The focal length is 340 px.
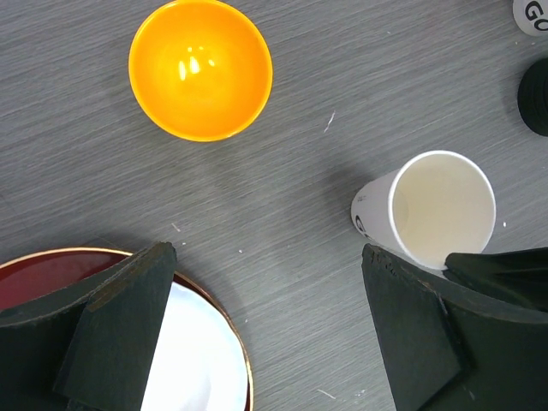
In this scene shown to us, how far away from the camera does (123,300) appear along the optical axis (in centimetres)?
9.8

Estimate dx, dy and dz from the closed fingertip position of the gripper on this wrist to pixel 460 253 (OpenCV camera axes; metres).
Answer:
(0.143, 0.016, 0.102)

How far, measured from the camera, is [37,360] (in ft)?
0.203

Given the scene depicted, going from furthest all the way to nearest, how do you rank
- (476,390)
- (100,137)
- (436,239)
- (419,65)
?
(419,65) → (100,137) → (436,239) → (476,390)

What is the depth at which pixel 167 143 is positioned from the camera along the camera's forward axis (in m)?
0.319

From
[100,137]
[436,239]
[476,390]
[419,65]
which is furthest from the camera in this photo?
[419,65]

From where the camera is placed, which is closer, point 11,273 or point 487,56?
point 11,273

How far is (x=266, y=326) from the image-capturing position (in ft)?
1.145

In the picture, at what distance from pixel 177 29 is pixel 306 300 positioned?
28.1 cm

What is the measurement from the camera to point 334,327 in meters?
0.362

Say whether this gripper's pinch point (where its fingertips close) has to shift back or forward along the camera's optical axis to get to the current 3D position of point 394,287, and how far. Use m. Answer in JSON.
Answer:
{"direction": "back", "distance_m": 0.038}

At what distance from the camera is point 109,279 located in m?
0.097

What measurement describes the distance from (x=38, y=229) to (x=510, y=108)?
1.664 ft

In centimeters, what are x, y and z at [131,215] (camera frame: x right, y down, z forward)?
(-13.6, 0.8, 31.9)

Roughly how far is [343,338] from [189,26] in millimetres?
339

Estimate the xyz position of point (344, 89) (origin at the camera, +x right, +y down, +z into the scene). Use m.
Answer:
(0.071, -0.121, 0.344)

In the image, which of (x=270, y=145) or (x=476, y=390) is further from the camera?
(x=270, y=145)

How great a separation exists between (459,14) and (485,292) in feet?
1.019

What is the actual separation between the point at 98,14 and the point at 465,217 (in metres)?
0.362

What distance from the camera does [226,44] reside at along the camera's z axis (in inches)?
11.46

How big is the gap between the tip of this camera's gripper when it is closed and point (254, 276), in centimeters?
20.1

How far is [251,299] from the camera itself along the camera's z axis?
13.55 inches

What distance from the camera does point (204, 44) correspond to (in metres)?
0.293

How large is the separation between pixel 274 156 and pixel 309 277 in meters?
0.131

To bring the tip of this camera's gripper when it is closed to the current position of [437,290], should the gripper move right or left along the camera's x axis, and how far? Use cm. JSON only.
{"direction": "right", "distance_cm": 4.7}

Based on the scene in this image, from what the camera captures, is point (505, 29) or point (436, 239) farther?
point (505, 29)

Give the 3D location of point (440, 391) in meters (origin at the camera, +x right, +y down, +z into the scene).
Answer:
(0.041, 0.045, 0.082)
